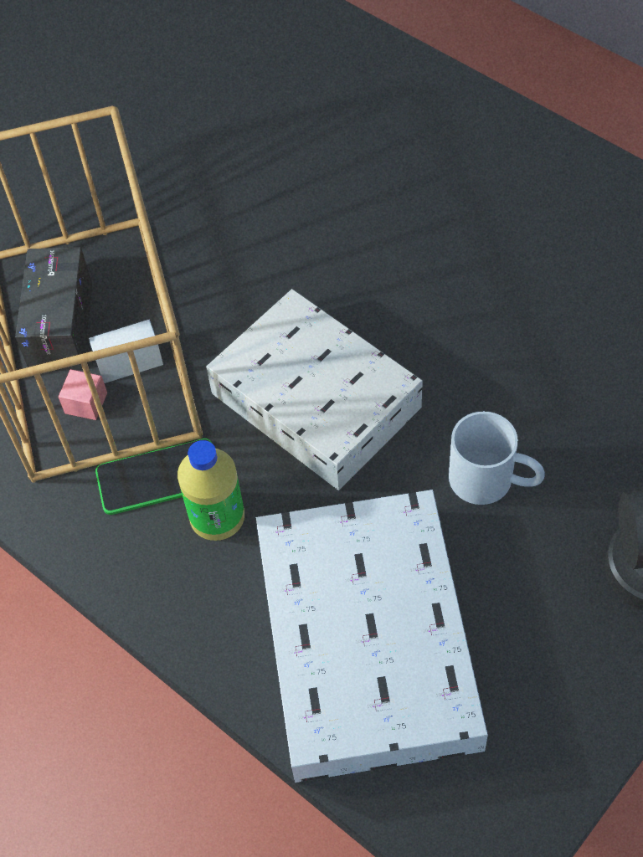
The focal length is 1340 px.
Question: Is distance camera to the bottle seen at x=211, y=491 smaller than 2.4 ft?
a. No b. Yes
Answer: a. No

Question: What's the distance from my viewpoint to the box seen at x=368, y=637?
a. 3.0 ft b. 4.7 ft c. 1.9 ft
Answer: b. 4.7 ft

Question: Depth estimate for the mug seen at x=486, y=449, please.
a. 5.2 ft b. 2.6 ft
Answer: a. 5.2 ft

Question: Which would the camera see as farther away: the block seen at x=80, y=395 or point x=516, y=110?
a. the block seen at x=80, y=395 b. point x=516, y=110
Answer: b. point x=516, y=110

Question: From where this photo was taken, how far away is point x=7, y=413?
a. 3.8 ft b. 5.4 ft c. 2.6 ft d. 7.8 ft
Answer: b. 5.4 ft

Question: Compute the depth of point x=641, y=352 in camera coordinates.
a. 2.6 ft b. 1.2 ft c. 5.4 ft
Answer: c. 5.4 ft

